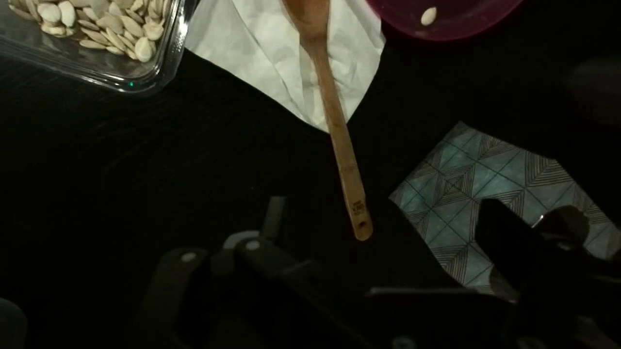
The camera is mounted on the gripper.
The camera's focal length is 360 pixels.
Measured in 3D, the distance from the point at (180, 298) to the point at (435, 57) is 13 in.
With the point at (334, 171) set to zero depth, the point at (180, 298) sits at -11 in.
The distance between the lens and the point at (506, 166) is 12 in.
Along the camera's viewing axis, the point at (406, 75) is 14 in out.
